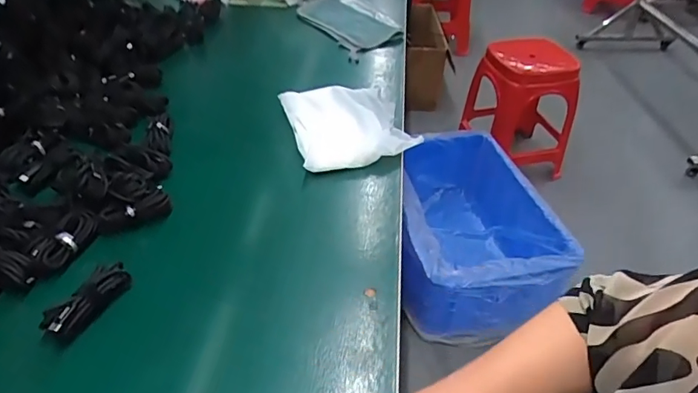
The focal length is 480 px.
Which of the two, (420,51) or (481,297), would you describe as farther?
(420,51)

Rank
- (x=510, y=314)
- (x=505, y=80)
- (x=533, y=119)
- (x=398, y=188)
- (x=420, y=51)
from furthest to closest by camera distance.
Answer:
(x=420, y=51)
(x=533, y=119)
(x=505, y=80)
(x=510, y=314)
(x=398, y=188)

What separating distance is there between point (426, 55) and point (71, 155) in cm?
234.2

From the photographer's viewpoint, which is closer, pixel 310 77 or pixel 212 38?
pixel 212 38

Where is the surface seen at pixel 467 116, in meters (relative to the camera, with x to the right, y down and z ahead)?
(0.548, -0.369, 2.196)

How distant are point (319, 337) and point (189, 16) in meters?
0.793

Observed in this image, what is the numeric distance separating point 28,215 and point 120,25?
43.3cm

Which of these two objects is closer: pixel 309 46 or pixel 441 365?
pixel 309 46

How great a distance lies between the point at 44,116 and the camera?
64.1cm

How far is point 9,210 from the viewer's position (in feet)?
1.691

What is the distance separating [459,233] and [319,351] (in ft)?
4.242

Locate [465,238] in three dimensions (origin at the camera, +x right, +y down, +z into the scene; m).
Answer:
(0.397, 0.143, 1.626)

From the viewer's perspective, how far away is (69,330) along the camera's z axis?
1.369 feet

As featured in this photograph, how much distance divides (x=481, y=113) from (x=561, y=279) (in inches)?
47.37

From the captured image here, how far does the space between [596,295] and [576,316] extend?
2.3 centimetres

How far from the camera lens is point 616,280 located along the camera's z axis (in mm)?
366

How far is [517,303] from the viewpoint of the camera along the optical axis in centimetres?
119.1

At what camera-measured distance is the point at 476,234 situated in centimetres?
165.6

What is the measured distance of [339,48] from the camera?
3.165 ft

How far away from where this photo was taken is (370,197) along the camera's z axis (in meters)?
0.571

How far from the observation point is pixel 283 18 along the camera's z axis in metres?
1.103

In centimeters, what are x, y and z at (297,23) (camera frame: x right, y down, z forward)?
(-11.8, -39.4, 108.5)

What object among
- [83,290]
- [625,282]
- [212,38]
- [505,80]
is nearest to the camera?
[625,282]
